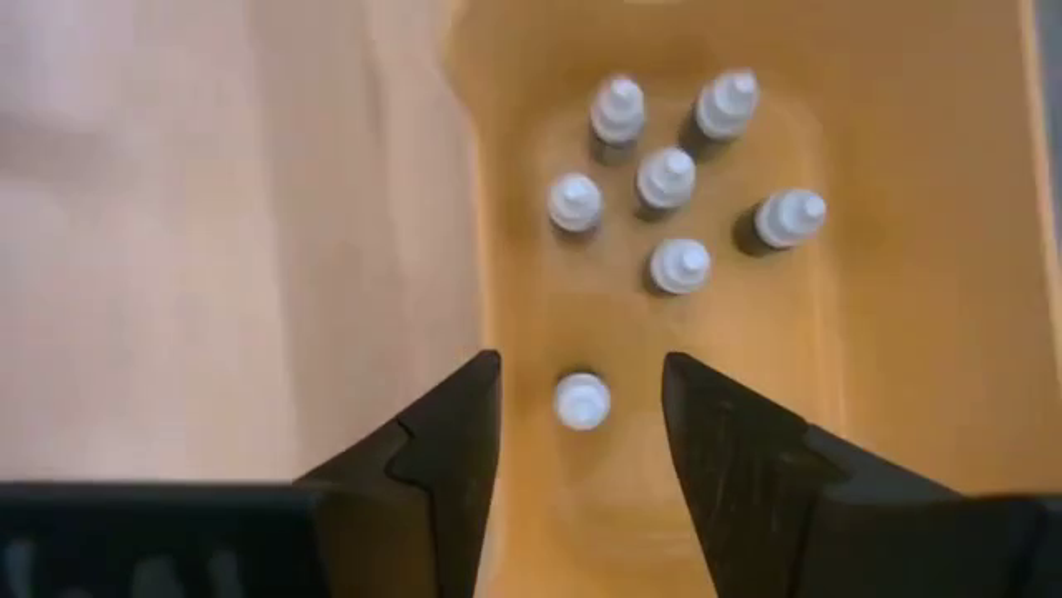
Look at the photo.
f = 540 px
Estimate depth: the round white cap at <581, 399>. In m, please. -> ~0.16 m
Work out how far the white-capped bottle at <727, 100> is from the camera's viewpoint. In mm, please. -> ~164 mm
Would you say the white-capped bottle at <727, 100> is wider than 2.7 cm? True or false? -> false
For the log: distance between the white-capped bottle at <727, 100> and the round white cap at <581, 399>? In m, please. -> ~0.10 m
